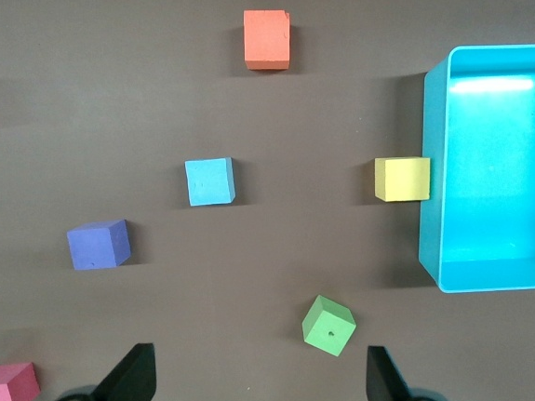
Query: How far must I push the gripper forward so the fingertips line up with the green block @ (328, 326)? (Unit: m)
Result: roughly 0.373m
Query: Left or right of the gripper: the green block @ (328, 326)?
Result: right
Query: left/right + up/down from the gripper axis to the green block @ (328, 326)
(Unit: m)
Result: 0.077m to the right, then 0.142m down
